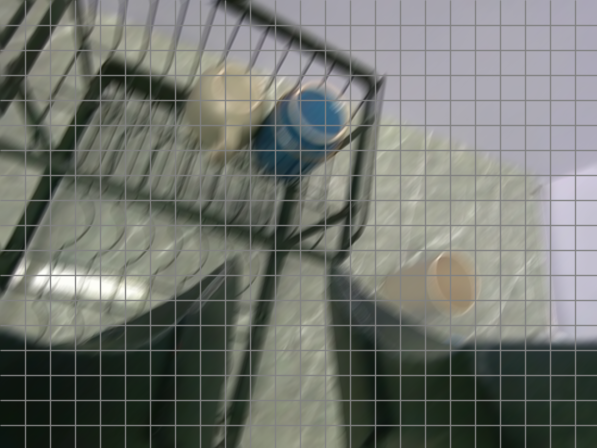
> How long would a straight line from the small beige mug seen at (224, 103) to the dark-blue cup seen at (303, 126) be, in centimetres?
6.4 cm
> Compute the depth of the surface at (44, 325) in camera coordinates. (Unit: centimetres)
40.1 cm
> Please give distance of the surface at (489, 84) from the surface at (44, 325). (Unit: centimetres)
72.8 cm
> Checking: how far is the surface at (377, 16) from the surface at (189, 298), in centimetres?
53.0 cm
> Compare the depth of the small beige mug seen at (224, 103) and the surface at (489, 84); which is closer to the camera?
the small beige mug seen at (224, 103)
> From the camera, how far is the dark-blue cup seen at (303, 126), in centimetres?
28.0 cm
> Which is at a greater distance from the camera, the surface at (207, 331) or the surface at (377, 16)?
the surface at (377, 16)
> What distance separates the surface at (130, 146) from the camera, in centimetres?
49.0 cm
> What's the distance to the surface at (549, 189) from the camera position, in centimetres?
89.0 cm
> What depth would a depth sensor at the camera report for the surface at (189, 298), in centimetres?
10.1 cm
